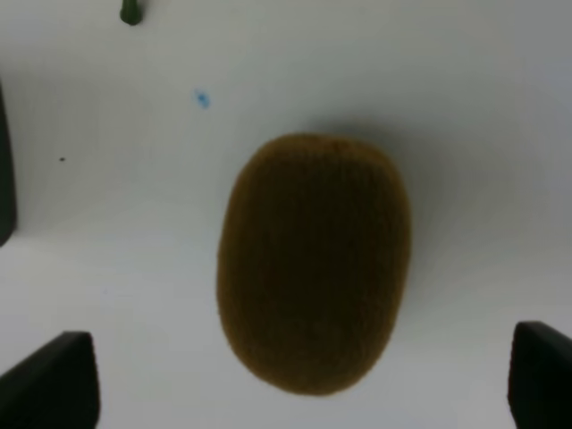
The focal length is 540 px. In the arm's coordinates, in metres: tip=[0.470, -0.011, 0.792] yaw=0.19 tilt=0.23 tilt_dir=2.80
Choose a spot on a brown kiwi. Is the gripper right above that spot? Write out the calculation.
Brown kiwi: pixel (312, 263)
Going straight down, the gripper lands at: (320, 312)
Gap right in the image ≈ -0.003 m
Gap up in the image ≈ 0.013 m
Image right, in the arm's axes = (cos(yaw), sin(yaw)) = (cos(0.19), sin(0.19)) = (0.982, 0.189)
Image up, in the arm's axes = (-sin(yaw), cos(yaw)) = (-0.189, 0.982)
Move = gap right × image right + gap up × image up = -0.003 × (0.982, 0.189) + 0.013 × (-0.189, 0.982) = (-0.005, 0.012) m
New position = tip + move = (0.470, -0.011) + (-0.005, 0.012) = (0.465, 0.001) m
Length of the move = √((-0.005)² + 0.012²) = 0.013 m
Lined up (within 0.02 m)? 0.013 < 0.02, so yes
